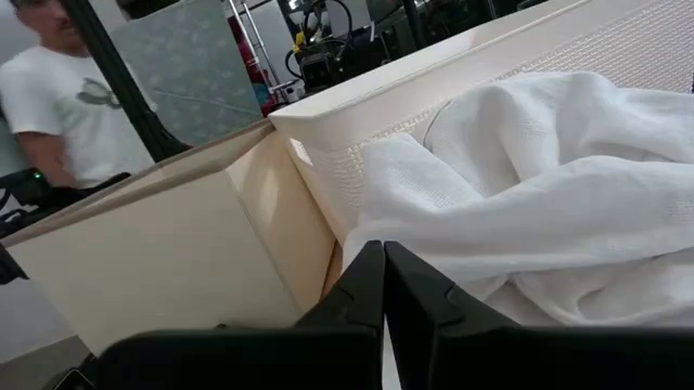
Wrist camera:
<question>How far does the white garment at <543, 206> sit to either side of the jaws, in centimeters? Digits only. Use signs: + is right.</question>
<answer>7.3</answer>
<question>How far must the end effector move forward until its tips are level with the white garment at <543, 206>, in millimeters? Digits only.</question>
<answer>45</answer>
